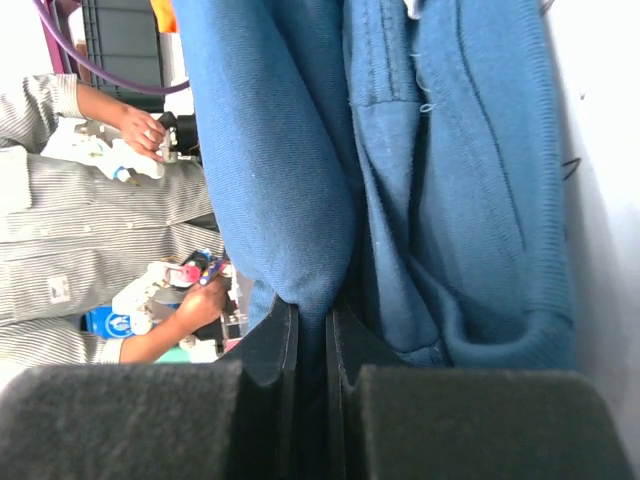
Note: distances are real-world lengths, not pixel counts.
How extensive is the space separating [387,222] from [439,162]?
0.02m

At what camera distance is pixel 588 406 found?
32 mm

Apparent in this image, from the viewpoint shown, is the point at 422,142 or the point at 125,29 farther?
the point at 125,29

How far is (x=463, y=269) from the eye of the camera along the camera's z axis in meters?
0.09

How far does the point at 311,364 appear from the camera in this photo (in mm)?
103

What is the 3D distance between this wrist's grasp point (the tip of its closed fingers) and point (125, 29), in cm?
257.1

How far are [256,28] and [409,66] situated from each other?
0.155 ft

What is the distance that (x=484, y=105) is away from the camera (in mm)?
77

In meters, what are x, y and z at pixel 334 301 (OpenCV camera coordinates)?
(0.004, 0.018, 0.122)

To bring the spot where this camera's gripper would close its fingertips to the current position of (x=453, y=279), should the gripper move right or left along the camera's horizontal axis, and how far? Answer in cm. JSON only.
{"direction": "right", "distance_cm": 3.2}

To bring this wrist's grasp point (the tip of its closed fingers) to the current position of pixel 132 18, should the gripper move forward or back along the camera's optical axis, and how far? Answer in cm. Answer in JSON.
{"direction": "forward", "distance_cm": 200.7}

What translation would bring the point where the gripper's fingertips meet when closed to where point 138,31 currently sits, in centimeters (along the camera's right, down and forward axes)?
(-101.5, -120.9, 202.4)

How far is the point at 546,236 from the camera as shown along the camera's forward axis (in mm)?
64

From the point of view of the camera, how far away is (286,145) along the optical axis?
0.11 metres

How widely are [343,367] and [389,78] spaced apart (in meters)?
0.07

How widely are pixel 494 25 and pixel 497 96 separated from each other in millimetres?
13

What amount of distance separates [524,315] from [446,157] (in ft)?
0.12

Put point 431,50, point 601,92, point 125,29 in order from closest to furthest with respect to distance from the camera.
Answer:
point 601,92 < point 431,50 < point 125,29

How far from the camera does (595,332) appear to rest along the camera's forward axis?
0.221ft

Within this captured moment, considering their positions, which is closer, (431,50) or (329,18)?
(431,50)

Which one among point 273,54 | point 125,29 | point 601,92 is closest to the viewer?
point 601,92

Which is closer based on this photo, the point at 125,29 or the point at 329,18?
the point at 329,18

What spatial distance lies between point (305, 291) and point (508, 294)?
55 mm

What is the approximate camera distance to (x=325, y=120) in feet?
0.39

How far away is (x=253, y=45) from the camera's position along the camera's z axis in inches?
4.33

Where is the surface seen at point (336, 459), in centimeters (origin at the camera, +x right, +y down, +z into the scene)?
(0.3, 3.6, 6.5)

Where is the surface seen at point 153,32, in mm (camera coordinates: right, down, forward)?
(-946, -1202, 2206)
